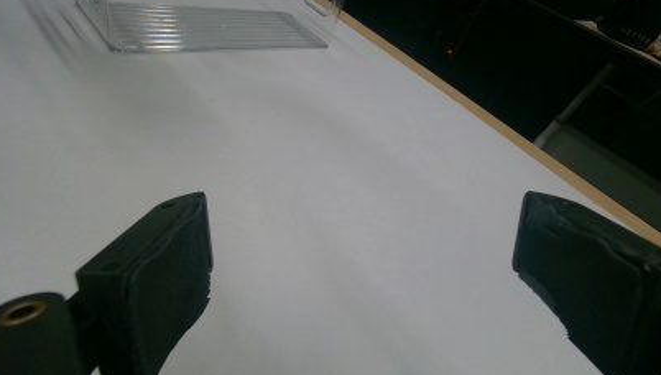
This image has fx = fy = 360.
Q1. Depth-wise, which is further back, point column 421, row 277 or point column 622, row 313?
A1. point column 421, row 277

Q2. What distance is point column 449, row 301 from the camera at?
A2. 8.6 inches

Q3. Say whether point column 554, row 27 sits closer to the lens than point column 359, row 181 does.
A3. no

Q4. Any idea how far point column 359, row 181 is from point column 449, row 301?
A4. 4.2 inches

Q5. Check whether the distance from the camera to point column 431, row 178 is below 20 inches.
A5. yes

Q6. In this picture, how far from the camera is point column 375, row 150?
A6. 12.4 inches

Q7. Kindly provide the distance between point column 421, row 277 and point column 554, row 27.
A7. 40.8 inches

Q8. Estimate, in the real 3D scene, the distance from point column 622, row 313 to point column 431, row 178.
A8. 9.9 inches

